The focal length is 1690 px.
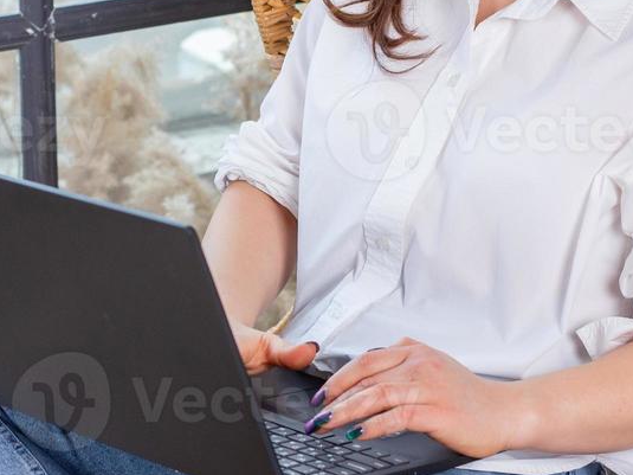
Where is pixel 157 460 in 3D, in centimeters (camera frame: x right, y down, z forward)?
(-12, 17, 130)

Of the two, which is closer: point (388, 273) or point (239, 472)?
point (239, 472)

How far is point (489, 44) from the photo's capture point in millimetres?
1523

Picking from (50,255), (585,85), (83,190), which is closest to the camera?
(50,255)

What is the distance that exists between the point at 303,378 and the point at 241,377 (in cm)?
30

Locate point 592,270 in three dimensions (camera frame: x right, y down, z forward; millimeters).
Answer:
(232, 27, 1466)

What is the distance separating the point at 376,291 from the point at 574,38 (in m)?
0.29

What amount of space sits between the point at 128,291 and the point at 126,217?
0.08 meters

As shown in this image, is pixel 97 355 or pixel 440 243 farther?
pixel 440 243

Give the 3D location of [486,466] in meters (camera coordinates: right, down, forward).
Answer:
(0.14, 0.18, 1.40)

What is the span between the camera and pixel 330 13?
163cm

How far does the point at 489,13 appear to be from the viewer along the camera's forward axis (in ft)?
5.07

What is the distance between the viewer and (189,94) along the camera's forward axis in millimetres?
2011

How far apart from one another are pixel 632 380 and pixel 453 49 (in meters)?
0.35

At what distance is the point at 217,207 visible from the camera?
1892mm

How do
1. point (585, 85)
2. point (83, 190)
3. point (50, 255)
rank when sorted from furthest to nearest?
point (83, 190), point (585, 85), point (50, 255)

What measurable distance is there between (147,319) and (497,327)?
417 millimetres

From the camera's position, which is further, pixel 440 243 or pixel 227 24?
pixel 227 24

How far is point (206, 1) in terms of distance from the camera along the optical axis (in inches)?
77.3

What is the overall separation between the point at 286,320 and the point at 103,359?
439 millimetres

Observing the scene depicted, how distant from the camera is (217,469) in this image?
1250 millimetres

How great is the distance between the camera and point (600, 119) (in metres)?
1.45

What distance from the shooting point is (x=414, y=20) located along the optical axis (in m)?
1.59
